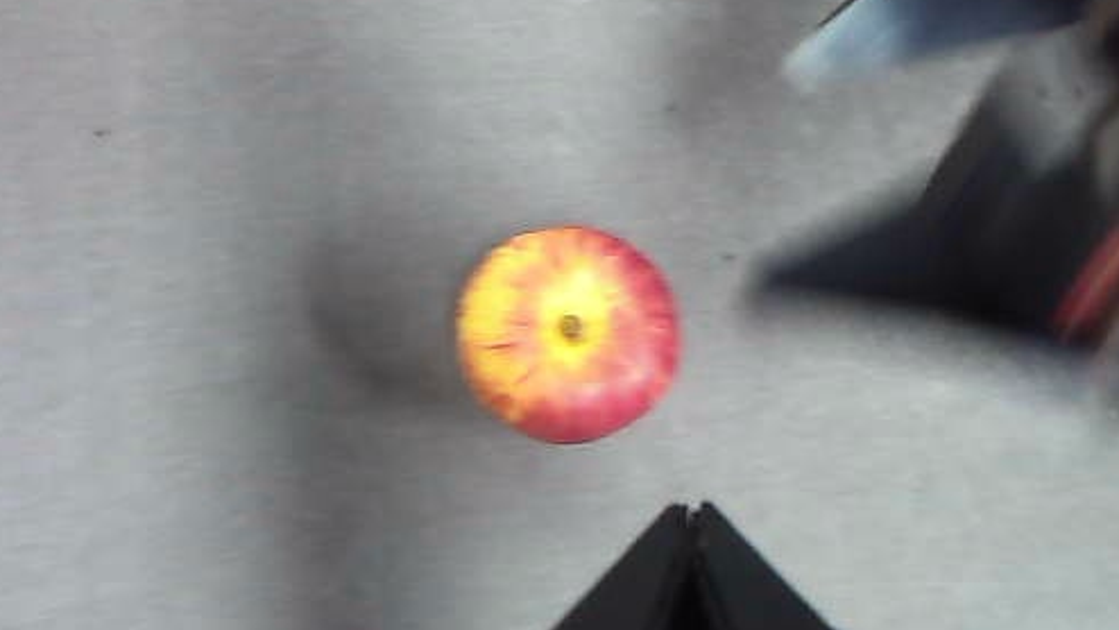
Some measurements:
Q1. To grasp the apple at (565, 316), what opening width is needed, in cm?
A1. 7.0 cm.

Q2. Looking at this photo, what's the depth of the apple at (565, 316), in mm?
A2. 316 mm.

